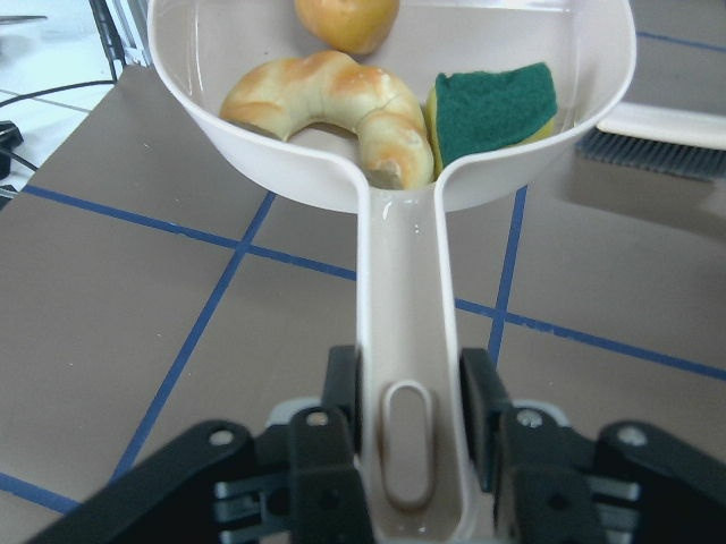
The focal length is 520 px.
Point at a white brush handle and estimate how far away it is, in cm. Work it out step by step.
Position in the image: (641, 121)
Edges: (660, 140), (665, 108)
Apparent span = sqrt((665 - 660)^2 + (140 - 108)^2) = 32 px
Actual span ≈ 3.6 cm
Distance from the camera = focal length * actual span / apparent span = 520 * 3.6 / 32 = 58.5 cm
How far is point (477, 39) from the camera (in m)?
0.28
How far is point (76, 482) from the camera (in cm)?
40.2
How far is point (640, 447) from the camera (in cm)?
10.0
